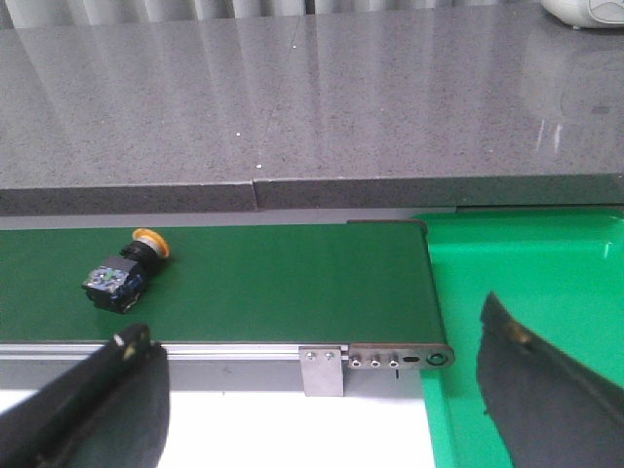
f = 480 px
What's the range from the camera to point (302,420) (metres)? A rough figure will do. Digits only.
0.40
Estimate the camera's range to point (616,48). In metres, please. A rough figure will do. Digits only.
0.75
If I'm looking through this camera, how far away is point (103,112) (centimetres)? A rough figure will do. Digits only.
69
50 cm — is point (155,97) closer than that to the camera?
No
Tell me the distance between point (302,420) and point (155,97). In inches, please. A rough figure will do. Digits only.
21
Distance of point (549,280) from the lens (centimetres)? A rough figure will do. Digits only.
50
